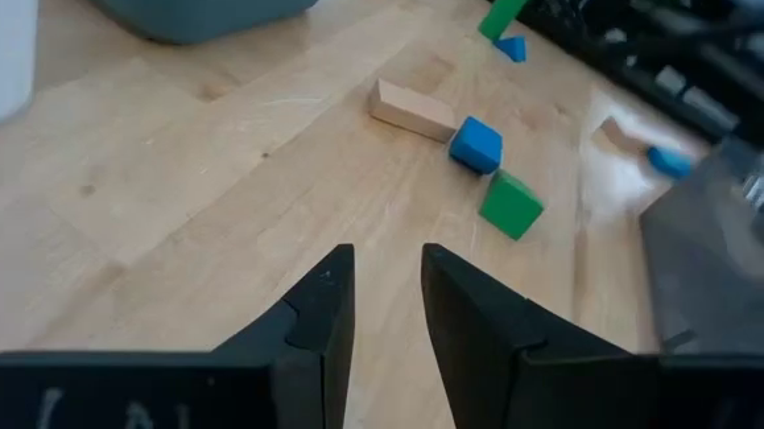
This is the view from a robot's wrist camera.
Operator: How far ahead of your fingertips is the tan wooden block at [404, 107], counting only the way the gripper faces? Report lengths in m. Just the number.
Robot: 0.196
Operator: How far ahead of your fingertips is the blue cube at [478, 140], counting only the way the gripper faces? Report lengths in m. Just the number.
Robot: 0.187
Operator: Could you tell me how far to the left or right the tan wooden block at [404, 107] is from the fingers? Report lengths in m.
Robot: right by 0.029
